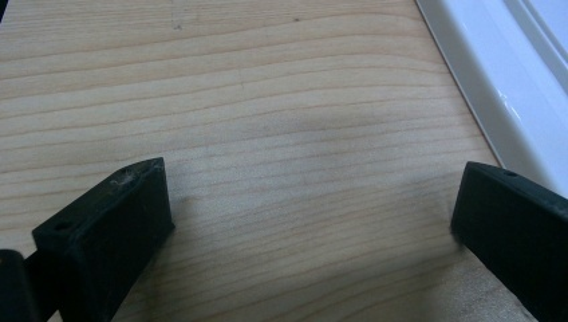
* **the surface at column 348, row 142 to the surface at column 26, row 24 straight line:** 16 centimeters
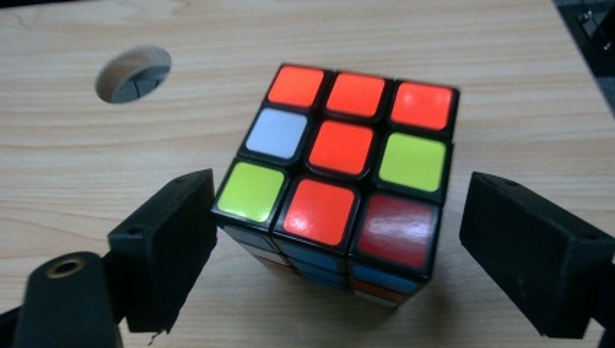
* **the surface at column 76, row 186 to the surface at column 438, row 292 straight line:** 18 centimeters
